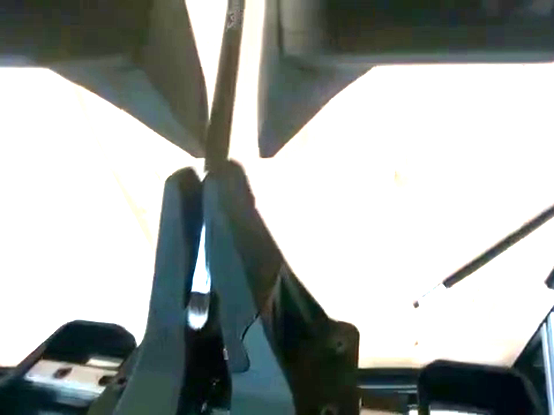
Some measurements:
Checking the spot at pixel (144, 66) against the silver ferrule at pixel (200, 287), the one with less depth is the spot at pixel (144, 66).
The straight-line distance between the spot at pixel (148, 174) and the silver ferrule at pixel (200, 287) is 169mm.
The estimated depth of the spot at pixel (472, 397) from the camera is 131mm.
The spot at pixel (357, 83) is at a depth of 199mm.
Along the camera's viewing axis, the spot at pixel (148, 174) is 246mm out.
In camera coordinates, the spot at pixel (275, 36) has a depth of 67mm.
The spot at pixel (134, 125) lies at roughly 221mm from the camera.
